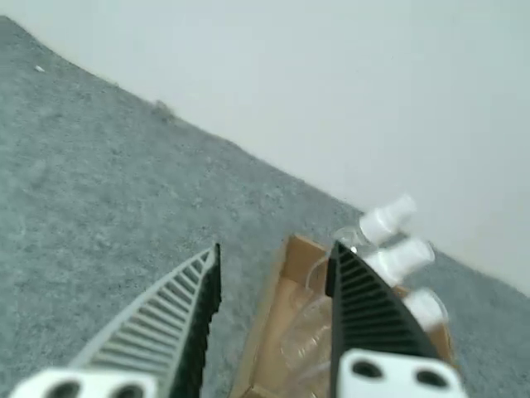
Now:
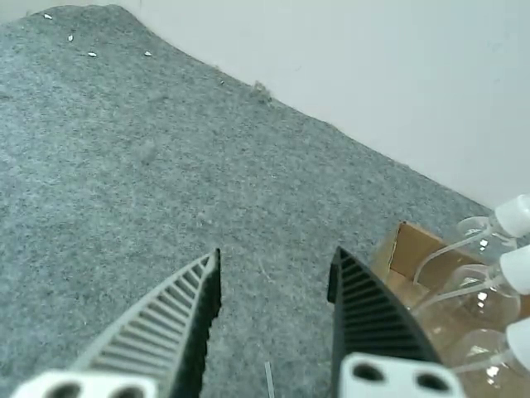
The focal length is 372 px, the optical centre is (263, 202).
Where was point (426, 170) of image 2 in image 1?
[318, 183]
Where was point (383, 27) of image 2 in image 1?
[275, 56]
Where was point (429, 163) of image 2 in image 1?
[320, 177]
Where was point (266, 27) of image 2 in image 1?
[165, 47]
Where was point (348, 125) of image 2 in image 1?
[248, 142]
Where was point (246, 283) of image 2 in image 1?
hidden
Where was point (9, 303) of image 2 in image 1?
out of view
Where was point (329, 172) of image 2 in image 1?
[230, 189]
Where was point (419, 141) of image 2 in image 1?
[311, 157]
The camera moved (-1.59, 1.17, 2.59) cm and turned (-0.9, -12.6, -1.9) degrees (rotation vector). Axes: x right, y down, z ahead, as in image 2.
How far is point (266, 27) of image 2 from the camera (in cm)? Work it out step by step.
Match in image 1: (165, 47)
Lens distortion: small
Without the rotation = (165, 47) rotated by (0.9, 12.6, 1.9) degrees = (254, 43)
Disparity in y = 43 − 27 = 16 px
Pixels from centre = 43 − 202 = -159 px
Depth = (focal length × move down − pixels from centre × move ahead) / disparity = (372 × 1.17 − (-159) × 2.59) / 16 = (435.24 − (-411.81)) / 16 = 847.05 / 16 = 52.9 cm
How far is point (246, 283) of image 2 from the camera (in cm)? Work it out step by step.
Match in image 1: hidden, so can't triangulate
Estimated depth ≈ 32.2 cm
